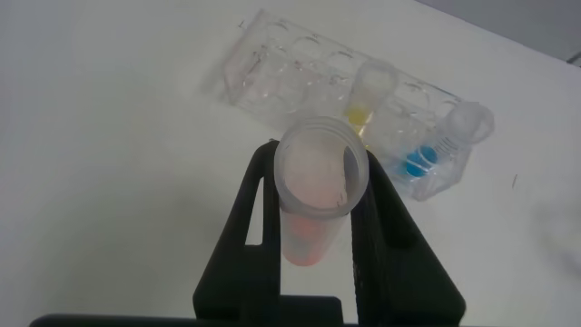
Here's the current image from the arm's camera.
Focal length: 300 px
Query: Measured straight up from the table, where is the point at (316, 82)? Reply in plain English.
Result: Its height is 2.0 cm.
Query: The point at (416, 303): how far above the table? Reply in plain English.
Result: It's 23.4 cm up.
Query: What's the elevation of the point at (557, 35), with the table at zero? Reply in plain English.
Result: It's 2.5 cm up.
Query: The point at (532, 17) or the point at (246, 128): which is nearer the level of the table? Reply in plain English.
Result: The point at (246, 128) is lower.
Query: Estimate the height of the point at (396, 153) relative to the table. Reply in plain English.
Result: Its height is 2.3 cm.
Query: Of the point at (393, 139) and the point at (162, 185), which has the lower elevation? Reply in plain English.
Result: It's the point at (162, 185).
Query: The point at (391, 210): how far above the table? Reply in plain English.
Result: Its height is 21.7 cm.
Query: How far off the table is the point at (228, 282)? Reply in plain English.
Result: Its height is 22.9 cm.
